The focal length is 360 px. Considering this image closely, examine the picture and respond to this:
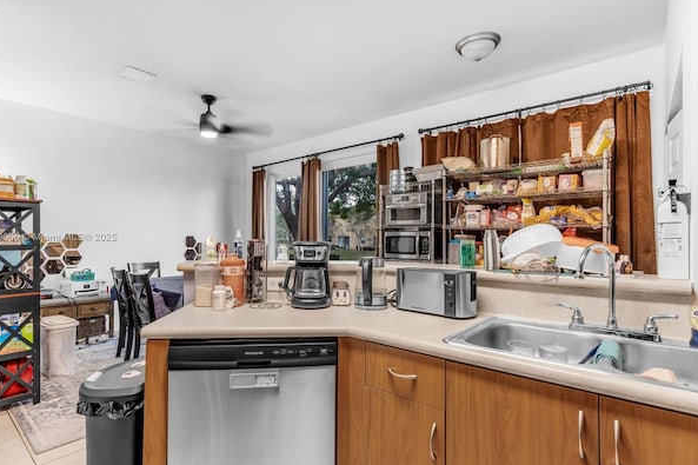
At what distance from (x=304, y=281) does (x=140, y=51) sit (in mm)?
2286

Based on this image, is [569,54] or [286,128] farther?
[286,128]

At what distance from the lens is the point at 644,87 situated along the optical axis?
2725 millimetres

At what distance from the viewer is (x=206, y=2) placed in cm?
218

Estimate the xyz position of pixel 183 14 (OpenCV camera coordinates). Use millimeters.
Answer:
(-1057, -1382, 2287)

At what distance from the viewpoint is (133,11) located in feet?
7.35

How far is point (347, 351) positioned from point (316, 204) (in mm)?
3652

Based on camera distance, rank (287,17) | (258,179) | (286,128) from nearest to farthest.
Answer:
(287,17), (286,128), (258,179)

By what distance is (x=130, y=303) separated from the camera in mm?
3124

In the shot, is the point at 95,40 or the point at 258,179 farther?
the point at 258,179

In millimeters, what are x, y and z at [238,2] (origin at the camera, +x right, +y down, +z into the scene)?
(-673, -1391, 2191)

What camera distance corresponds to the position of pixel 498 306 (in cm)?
168

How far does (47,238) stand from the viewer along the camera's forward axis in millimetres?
3882

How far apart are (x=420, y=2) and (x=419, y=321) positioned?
1901mm

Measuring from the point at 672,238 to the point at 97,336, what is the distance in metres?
4.92

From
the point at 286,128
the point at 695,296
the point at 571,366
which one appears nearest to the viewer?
the point at 571,366

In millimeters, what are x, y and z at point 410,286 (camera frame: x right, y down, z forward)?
(289, 258, 1710)

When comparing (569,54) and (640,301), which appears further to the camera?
(569,54)

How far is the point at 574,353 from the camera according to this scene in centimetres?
137

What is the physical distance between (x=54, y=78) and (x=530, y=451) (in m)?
4.27

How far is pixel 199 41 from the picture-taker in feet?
8.51

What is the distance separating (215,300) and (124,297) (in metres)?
2.06

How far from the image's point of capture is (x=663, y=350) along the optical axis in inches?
47.2
